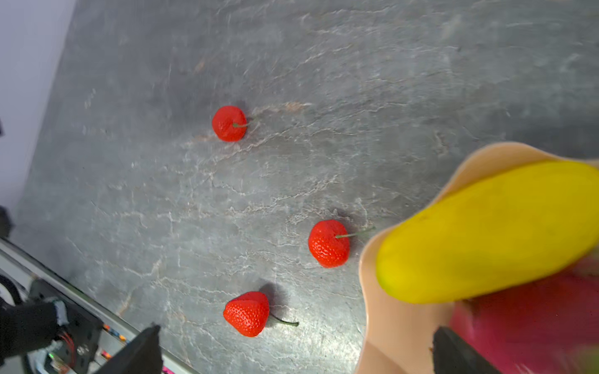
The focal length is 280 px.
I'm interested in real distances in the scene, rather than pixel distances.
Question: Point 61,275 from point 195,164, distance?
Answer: They're about 12.5 inches apart.

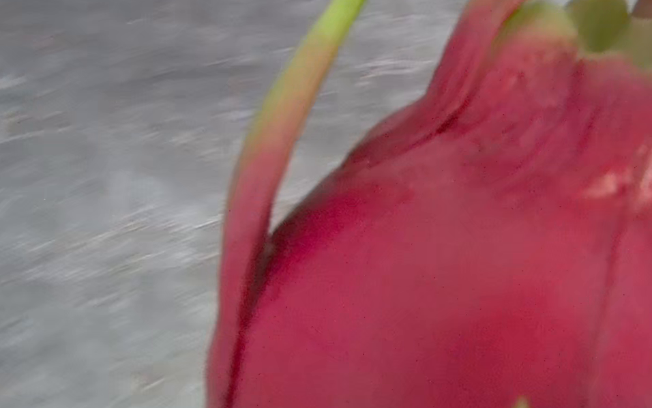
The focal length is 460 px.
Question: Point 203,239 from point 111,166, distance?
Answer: They're about 2.6 inches apart.

